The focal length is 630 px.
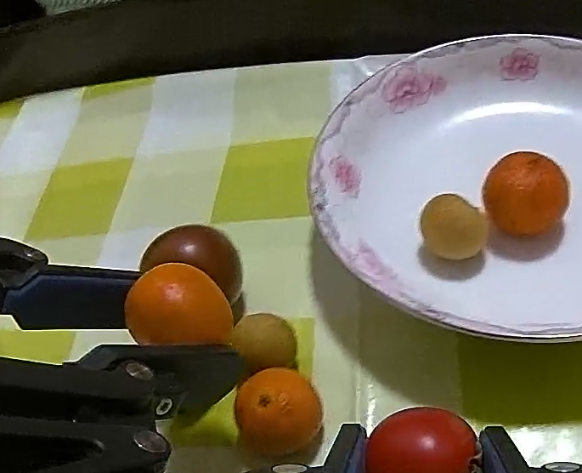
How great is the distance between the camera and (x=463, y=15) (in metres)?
0.328

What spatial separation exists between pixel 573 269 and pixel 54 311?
7.34 inches

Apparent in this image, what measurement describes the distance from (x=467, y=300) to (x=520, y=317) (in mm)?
21

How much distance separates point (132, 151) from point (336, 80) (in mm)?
122

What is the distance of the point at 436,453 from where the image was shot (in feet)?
0.431

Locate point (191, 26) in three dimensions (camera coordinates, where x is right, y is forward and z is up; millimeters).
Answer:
(-65, 373, 128)

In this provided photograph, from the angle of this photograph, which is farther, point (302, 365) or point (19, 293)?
point (302, 365)

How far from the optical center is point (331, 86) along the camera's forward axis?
341mm

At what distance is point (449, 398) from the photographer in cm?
21.3

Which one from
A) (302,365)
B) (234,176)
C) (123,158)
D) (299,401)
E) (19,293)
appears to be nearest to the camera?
(19,293)

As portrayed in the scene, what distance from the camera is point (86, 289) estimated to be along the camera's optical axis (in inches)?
6.95

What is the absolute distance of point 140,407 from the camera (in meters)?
0.128

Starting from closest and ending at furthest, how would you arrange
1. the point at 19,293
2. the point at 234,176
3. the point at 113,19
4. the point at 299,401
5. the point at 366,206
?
1. the point at 19,293
2. the point at 299,401
3. the point at 366,206
4. the point at 234,176
5. the point at 113,19

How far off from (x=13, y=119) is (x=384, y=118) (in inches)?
10.53

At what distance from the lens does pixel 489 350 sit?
222 millimetres

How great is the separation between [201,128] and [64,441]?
0.874ft

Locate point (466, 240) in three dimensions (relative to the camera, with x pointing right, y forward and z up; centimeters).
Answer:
(6.6, 23.2, -0.1)

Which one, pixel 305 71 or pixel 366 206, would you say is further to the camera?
pixel 305 71

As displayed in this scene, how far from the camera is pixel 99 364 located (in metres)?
0.135

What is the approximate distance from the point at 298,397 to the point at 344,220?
0.075m

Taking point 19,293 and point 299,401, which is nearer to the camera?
point 19,293

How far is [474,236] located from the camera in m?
0.231

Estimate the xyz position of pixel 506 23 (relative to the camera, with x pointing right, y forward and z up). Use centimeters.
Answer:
(11.5, 32.4, 12.1)
